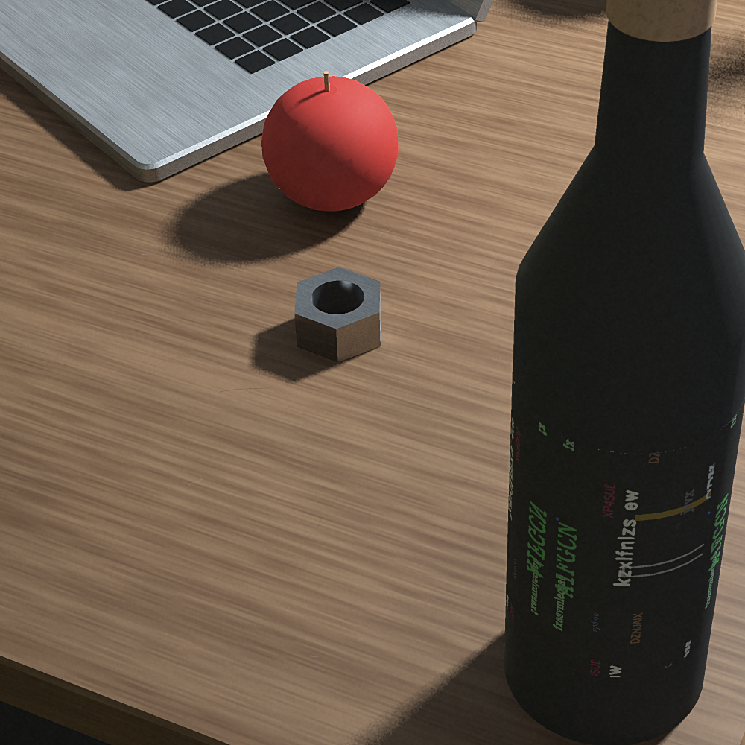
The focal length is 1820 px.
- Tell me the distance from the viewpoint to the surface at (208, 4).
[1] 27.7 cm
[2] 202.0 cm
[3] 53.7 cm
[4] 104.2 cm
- 4
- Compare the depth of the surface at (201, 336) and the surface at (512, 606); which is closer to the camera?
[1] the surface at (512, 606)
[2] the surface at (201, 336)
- 1
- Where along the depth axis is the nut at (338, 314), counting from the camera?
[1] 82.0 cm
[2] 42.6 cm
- 1
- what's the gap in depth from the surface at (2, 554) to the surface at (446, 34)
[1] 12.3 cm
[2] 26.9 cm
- 2
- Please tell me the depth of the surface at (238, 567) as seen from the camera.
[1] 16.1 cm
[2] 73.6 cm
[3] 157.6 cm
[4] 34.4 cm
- 2
